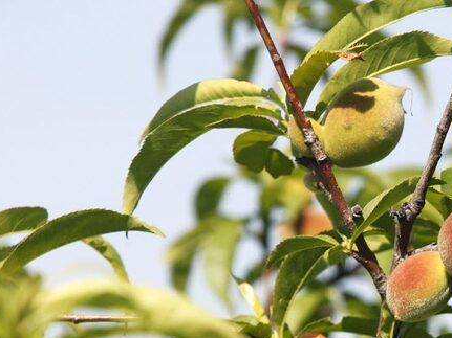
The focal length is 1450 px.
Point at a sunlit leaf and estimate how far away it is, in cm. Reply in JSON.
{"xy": [71, 233], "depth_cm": 80.0}
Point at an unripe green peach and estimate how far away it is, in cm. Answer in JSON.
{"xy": [363, 122], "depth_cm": 80.6}
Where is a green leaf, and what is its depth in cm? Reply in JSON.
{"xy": [166, 322], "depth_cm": 59.2}
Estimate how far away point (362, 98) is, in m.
0.814
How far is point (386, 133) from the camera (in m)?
0.814
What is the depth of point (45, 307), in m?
0.598
